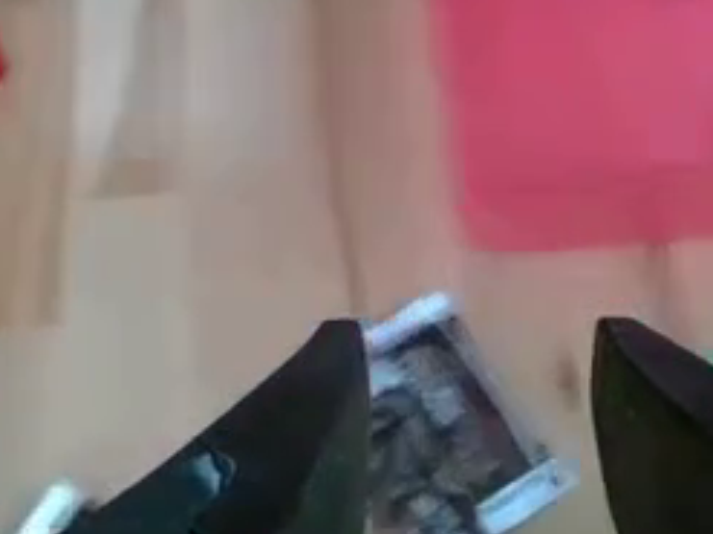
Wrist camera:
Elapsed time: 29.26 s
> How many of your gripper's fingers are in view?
Two.
> If you stretched a string from the spot at (229, 85) straight to the spot at (223, 171), how long would it be?
Straight line: 3.9 cm.
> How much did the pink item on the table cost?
Can't tell from the photo.
> need distance the spot at (650, 183) to the dark candy at (434, 474)
It's about 11.5 cm.
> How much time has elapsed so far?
29.26 seconds have elapsed.
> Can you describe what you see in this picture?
A blurry view of a light wooden surface with a dark packet with silvery-white ends between two dark gripper fingers, and a flat pinkish-red item at the upper right.
> From where the camera sits, does the spot at (229, 85) lie nearer than the spot at (394, 483)? Answer yes or no.
No.
> Under 20 cm from the camera, the dark candy at (434, 474)? Answer yes or no.
No.
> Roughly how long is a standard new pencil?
About 19 centimetres.
